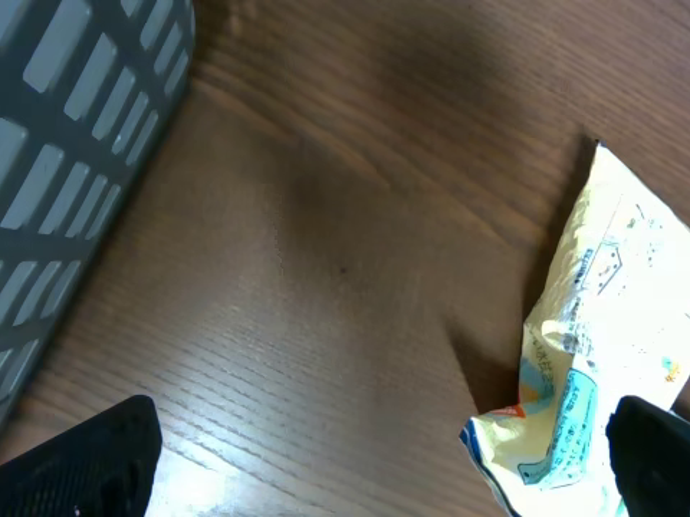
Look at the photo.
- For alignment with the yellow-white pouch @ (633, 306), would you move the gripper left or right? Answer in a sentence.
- The yellow-white pouch @ (633, 306) lies to the gripper's right.
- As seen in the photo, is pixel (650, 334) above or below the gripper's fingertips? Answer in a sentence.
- In the photo, pixel (650, 334) is above the gripper's fingertips.
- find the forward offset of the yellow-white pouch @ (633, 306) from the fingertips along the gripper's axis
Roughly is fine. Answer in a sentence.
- The yellow-white pouch @ (633, 306) lies ahead of the gripper tips, along the gripper axis, by 14 centimeters.
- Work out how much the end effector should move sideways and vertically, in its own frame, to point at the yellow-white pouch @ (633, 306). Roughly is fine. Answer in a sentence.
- To center the yellow-white pouch @ (633, 306) on the tool axis, the gripper moves 14 centimeters to the right and 6 centimeters down.
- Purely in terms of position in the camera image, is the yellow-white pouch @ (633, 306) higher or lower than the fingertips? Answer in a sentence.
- The yellow-white pouch @ (633, 306) is higher in the camera image.
